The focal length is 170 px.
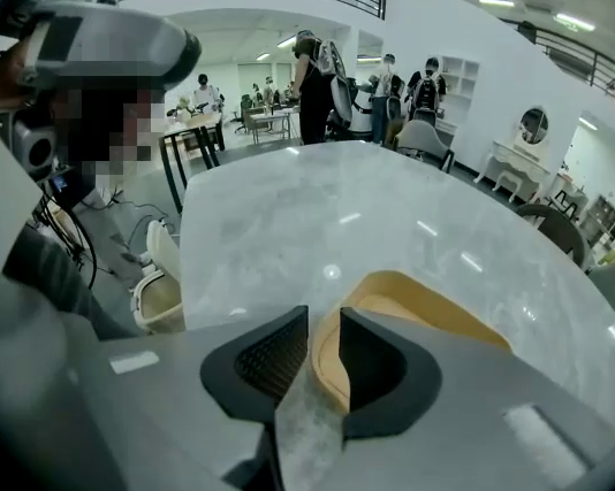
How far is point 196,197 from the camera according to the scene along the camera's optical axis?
324 millimetres

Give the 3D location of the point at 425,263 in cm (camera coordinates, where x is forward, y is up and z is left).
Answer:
(20.8, -2.9, -16.0)

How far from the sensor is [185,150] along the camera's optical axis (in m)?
2.549

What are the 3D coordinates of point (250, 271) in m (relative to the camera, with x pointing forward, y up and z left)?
(0.211, -0.033, 0.069)

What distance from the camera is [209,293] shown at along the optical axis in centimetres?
19.0

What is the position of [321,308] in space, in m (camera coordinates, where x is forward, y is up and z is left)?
(0.179, -0.067, -0.014)

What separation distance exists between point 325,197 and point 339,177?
91mm

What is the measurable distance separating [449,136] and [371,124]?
4.472 ft

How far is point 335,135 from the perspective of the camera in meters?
2.639

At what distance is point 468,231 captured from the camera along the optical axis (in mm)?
245

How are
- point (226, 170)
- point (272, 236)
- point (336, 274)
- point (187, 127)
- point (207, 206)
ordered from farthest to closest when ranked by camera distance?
point (187, 127)
point (226, 170)
point (207, 206)
point (272, 236)
point (336, 274)

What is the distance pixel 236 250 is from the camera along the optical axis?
233 millimetres

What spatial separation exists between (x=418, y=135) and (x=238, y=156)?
249.9cm

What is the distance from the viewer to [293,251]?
230 millimetres

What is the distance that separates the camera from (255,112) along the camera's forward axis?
4.045 metres

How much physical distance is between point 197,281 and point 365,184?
349mm

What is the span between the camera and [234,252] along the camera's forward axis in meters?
0.230

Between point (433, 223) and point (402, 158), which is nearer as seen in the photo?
point (433, 223)

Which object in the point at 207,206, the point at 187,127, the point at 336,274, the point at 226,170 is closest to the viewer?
the point at 336,274

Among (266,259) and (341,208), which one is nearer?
(266,259)

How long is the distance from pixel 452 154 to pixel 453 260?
139.2cm

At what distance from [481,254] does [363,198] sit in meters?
0.236

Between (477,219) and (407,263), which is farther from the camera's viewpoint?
(477,219)
